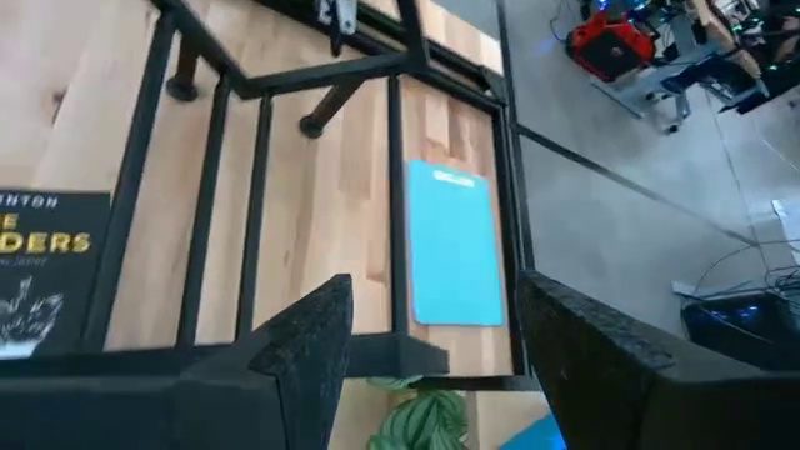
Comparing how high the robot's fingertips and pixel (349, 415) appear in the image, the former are higher.
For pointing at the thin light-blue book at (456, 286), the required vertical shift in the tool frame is down.
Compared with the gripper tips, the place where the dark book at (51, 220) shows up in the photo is higher.
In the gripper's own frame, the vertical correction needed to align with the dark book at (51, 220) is 0.05 m down.
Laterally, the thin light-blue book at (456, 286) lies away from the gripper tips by 0.07 m to the right.
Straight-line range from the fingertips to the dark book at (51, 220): 0.33 m.
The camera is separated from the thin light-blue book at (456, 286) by 0.53 m.
